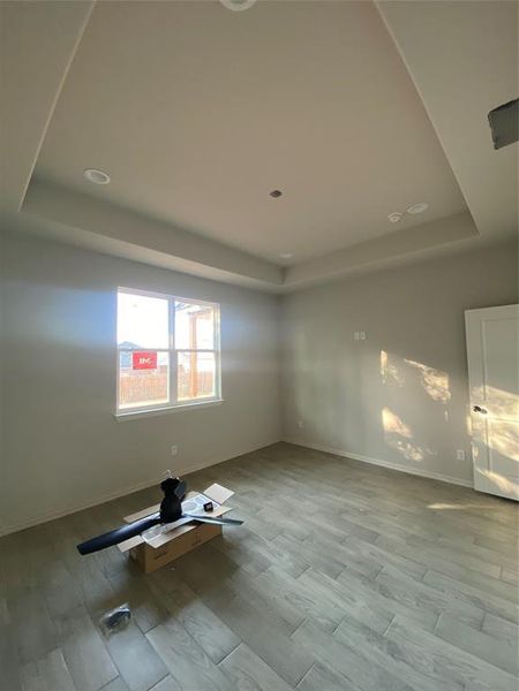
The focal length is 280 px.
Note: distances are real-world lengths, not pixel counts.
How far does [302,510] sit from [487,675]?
5.28 ft

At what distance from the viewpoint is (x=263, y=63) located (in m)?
1.40

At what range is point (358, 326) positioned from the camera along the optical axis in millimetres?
4215

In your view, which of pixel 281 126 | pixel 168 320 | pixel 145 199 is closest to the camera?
pixel 281 126

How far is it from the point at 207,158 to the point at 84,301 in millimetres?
1996

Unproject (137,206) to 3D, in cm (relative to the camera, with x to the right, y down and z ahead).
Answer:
(-119, -136, 271)

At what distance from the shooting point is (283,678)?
1329 mm

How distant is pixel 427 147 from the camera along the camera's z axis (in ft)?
6.57

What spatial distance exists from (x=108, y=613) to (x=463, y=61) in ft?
11.2

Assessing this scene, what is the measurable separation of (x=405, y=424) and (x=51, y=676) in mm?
3849

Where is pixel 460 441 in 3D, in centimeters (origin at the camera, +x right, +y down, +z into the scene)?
(241, 115, 332)

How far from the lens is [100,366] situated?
10.2 ft

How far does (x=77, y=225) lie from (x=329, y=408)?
4043 mm

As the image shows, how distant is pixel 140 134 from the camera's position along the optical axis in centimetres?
183

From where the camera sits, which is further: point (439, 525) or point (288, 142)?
point (439, 525)

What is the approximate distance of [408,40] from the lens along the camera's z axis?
43.7 inches

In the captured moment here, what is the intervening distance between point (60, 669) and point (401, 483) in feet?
11.1

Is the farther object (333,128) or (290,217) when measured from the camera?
(290,217)

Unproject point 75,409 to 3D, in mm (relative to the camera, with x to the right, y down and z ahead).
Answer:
(-1938, 674, 2918)

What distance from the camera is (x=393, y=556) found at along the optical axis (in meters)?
2.13

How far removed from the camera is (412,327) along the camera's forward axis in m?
3.69

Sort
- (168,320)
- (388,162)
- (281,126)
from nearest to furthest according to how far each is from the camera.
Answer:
(281,126) < (388,162) < (168,320)

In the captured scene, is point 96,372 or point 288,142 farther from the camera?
point 96,372
